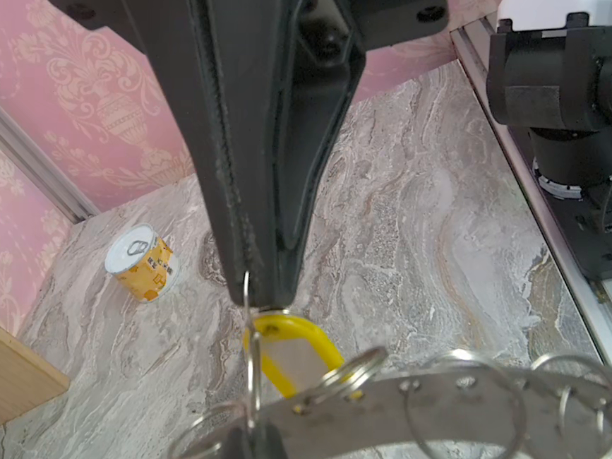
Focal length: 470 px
| the surface at <443, 219> distance to camera (cm) | 48.5 |
| distance from camera to the surface at <115, 107> (cm) | 76.2 |
| distance from the surface at <126, 420> to the surface at <548, 265> (cm) | 42.7 |
| spatial distance the surface at <378, 438> to the surface at <316, 104> (cm) | 8.1 |
| measured depth of the surface at <316, 104> (cm) | 13.5 |
| depth reading for the surface at <548, 265> (cm) | 41.1 |
| estimated depth of the surface at <126, 420> (cm) | 50.6 |
| the surface at <443, 219> → the surface at <171, 416> length (cm) | 32.4 |
